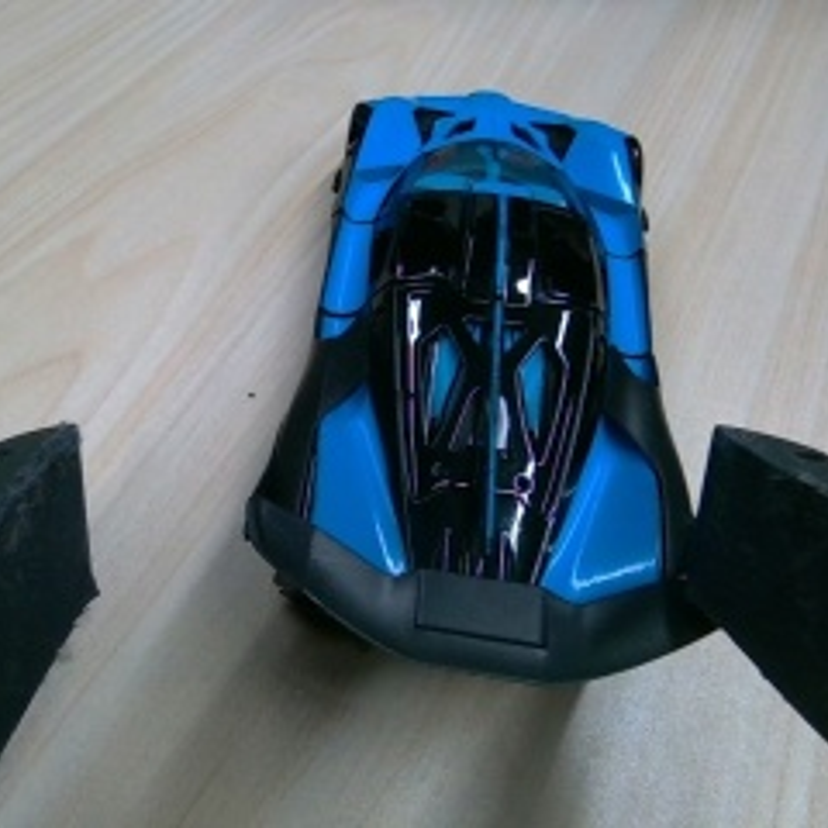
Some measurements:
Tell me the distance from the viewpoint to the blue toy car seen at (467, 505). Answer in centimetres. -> approx. 11.0cm
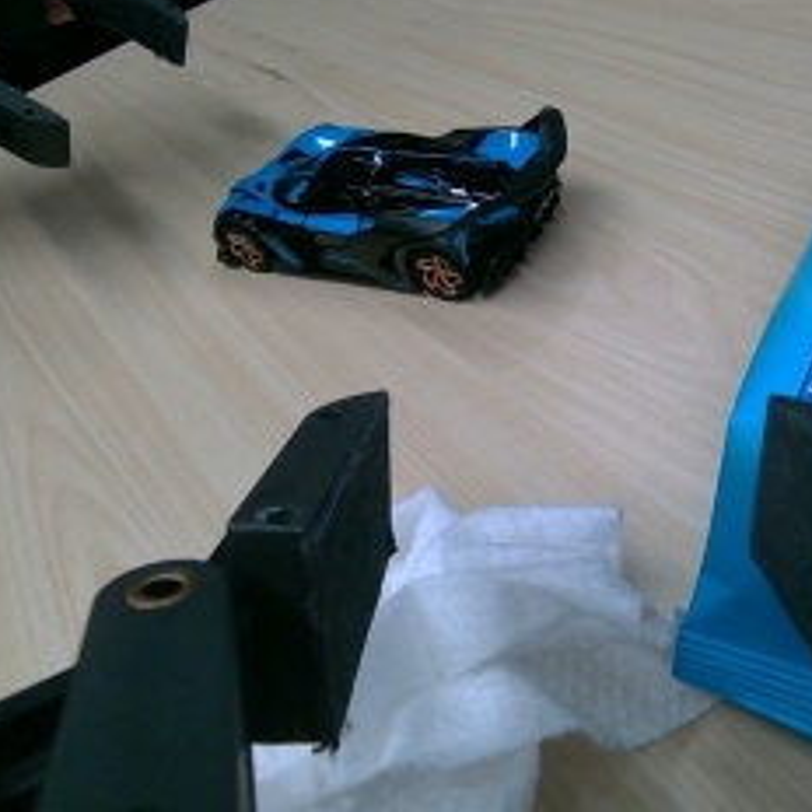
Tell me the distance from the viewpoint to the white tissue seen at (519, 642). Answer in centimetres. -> approx. 15.4cm
